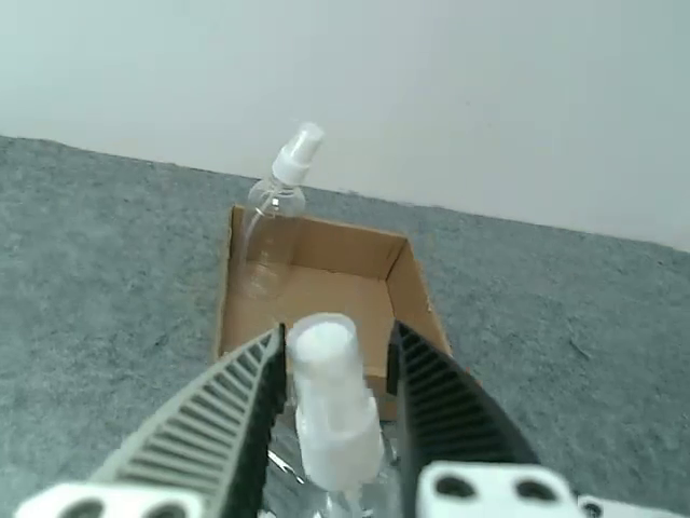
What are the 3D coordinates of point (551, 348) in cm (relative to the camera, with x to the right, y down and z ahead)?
(23.5, 9.6, 55.1)

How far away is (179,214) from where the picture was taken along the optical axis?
523mm

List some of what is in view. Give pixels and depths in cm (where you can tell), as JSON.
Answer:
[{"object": "pale wall", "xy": [453, 87], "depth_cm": 59.1}, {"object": "capped bottle", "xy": [268, 215]}, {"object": "box", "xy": [312, 291]}]

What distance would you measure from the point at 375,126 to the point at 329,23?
0.137 metres

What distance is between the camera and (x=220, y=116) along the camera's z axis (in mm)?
590

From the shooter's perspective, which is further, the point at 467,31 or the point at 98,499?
the point at 467,31

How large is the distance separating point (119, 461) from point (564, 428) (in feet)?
1.580

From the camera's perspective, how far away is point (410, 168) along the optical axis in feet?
2.183

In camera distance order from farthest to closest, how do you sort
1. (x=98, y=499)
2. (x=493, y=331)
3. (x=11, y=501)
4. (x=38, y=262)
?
(x=493, y=331) > (x=38, y=262) > (x=11, y=501) > (x=98, y=499)

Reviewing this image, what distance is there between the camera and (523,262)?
0.655 meters

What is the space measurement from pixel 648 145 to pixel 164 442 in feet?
2.514

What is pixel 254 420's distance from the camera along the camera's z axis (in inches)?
3.70

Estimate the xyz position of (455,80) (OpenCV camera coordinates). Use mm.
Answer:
(134, -219, 585)

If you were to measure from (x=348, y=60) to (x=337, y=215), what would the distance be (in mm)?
184

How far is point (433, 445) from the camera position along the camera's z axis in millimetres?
83

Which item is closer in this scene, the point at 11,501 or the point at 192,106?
the point at 11,501

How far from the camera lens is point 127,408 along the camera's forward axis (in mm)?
355

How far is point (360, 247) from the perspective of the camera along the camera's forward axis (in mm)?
526
